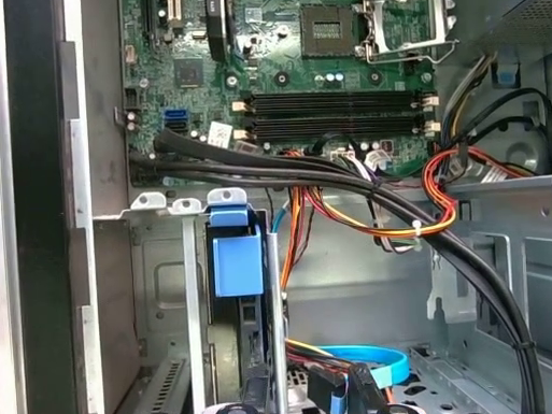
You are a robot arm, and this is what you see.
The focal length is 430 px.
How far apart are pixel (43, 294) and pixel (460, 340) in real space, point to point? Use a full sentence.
Taking depth into account, pixel (43, 294) and pixel (460, 340) are 297 mm apart.
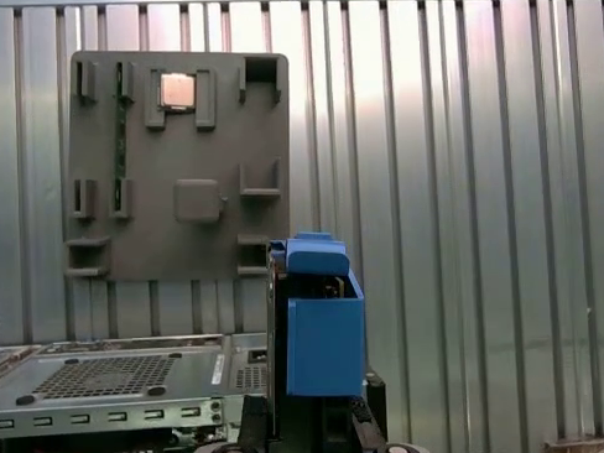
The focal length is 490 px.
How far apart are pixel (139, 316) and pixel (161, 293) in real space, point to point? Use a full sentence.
Taking depth into account, pixel (139, 316) and pixel (161, 293) are 29 mm apart.
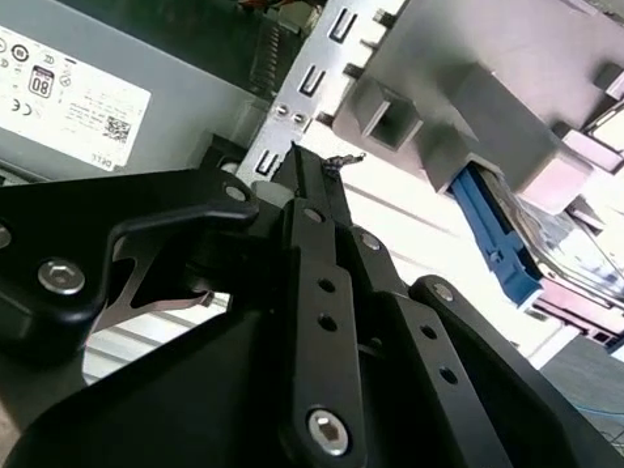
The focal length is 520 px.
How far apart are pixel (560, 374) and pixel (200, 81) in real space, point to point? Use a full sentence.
Taking depth into account, pixel (560, 374) and pixel (200, 81) are 1849 mm apart.
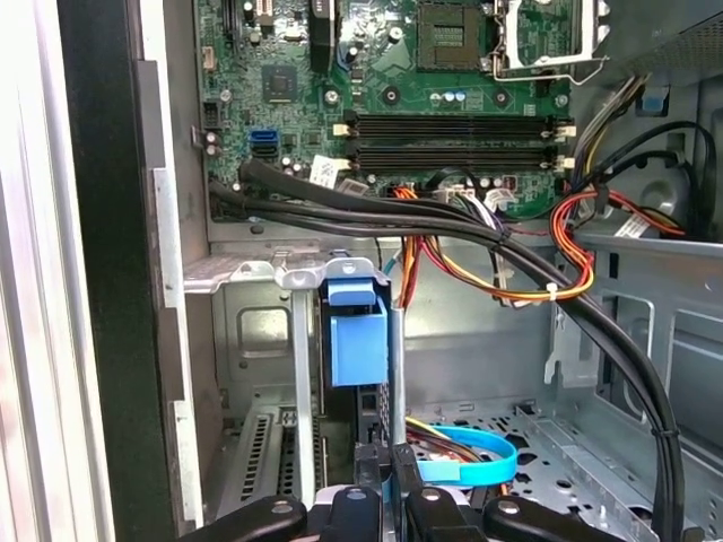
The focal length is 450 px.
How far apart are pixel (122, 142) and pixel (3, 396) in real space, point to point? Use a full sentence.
Taking depth into account, pixel (122, 142) and pixel (3, 396) are 277 mm apart.
